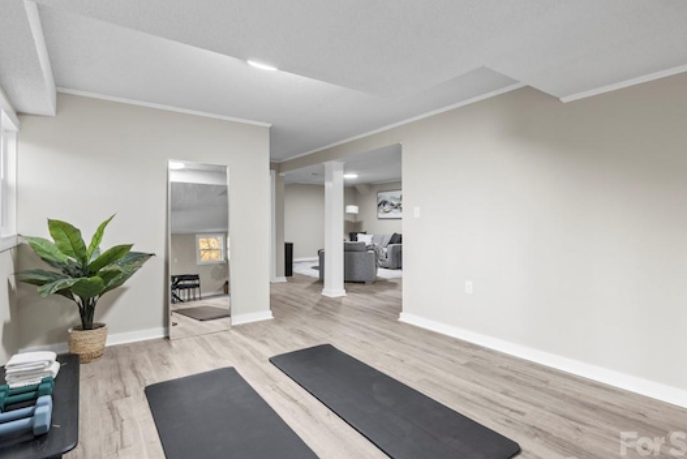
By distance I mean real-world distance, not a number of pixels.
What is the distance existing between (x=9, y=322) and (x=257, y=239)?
231 cm

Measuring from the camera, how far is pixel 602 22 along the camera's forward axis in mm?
1792

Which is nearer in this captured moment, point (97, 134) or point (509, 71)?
point (509, 71)

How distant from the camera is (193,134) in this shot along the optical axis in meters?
3.91

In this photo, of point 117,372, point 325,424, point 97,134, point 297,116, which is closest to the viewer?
point 325,424

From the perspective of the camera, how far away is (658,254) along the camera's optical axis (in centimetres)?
249

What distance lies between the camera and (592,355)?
2.78m

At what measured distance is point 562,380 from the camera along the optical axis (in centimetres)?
274

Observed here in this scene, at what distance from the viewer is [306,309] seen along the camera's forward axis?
4896mm

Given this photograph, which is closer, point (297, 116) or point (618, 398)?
point (618, 398)

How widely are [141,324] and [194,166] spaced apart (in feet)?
5.68

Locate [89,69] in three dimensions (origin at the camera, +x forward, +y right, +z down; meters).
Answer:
(2.76, -1.99, -1.25)

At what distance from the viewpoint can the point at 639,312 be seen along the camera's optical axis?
2.56 metres

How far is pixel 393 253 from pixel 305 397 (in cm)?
651

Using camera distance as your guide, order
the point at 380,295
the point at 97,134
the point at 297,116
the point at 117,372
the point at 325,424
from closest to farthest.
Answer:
the point at 325,424
the point at 117,372
the point at 97,134
the point at 297,116
the point at 380,295

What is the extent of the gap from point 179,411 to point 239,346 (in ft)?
3.91

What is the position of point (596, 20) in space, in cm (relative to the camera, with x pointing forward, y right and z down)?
(177, 123, -102)

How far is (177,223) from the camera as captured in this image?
3.78m

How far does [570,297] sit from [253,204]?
3.33m

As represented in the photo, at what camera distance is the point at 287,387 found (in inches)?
101

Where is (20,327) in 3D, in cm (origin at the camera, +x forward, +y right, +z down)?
(305, -280, 85)

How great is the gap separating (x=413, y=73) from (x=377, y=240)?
792 centimetres

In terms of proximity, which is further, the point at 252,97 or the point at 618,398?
the point at 252,97
